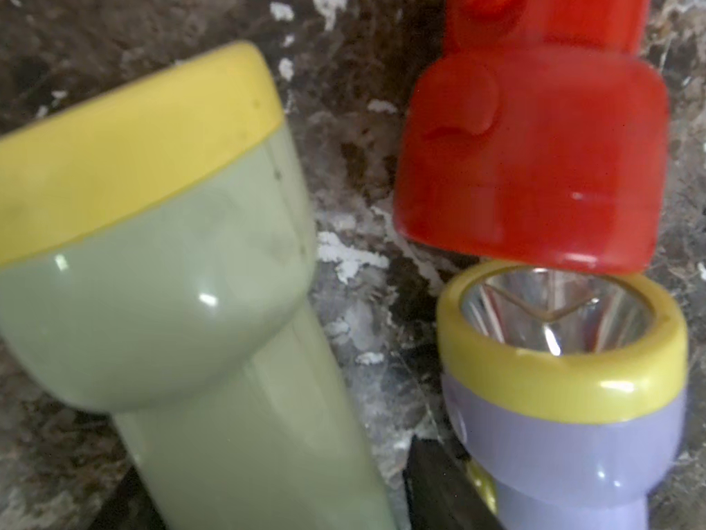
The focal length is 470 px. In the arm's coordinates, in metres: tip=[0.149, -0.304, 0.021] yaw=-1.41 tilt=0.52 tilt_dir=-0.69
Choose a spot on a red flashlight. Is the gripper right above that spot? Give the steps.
Red flashlight: pixel (536, 127)
Going straight down, the gripper lands at: (287, 466)
Offset right in the picture: about 0.030 m
Offset up in the picture: about 0.063 m
Picture right, in the arm's axes = (cos(yaw), sin(yaw)) = (cos(-1.41), sin(-1.41)) = (0.160, -0.987)
Picture up, in the arm's axes = (-sin(yaw), cos(yaw)) = (0.987, 0.160)
Move = offset right * picture right + offset up * picture up = 0.030 * (0.160, -0.987) + 0.063 * (0.987, 0.160) = (0.067, -0.020) m
New position = tip + move = (0.149, -0.304) + (0.067, -0.020) = (0.216, -0.324) m
Distance to move = sqrt(0.067^2 + (-0.020)^2) = 0.070 m
Lined up (within 0.02 m)? 0.070 >= 0.02, so no
